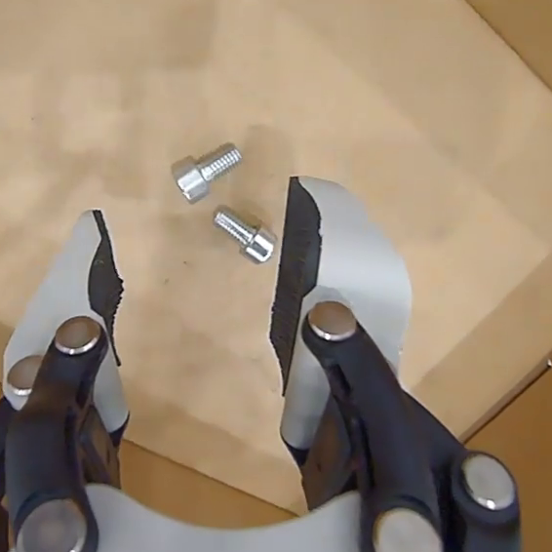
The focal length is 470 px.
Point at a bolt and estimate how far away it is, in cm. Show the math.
Position in the image: (195, 175)
Opposite edges: (177, 186), (241, 154)
Apparent size = √((241 - 177)² + (186 - 154)²) = 72 px
True size ≈ 2.2 cm
Depth = focal length · true size / apparent size = 470 · 2.2 / 72 = 14.4 cm
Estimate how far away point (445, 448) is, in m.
0.074
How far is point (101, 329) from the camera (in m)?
0.089
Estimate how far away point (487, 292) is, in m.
0.178
